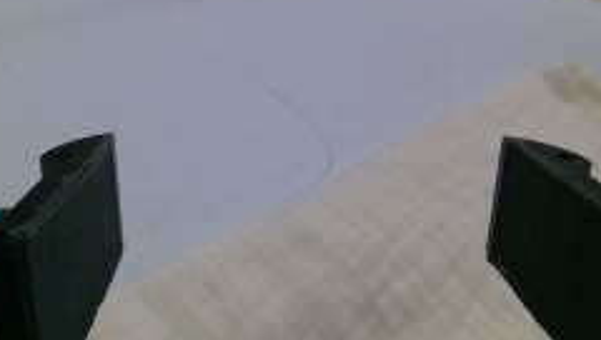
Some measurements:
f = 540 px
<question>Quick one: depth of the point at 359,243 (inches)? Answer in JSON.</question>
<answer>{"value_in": 8.5}</answer>
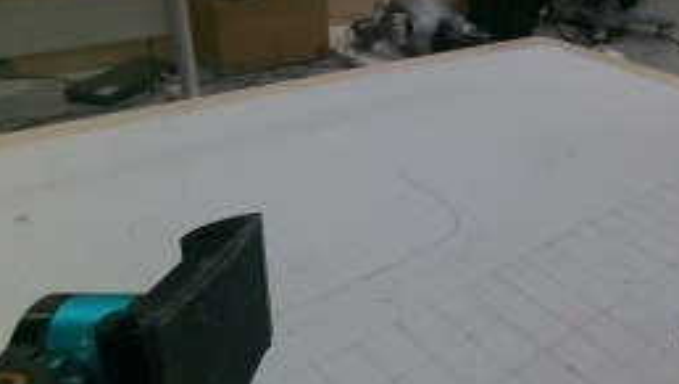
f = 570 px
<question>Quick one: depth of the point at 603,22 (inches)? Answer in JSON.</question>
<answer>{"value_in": 122.9}</answer>
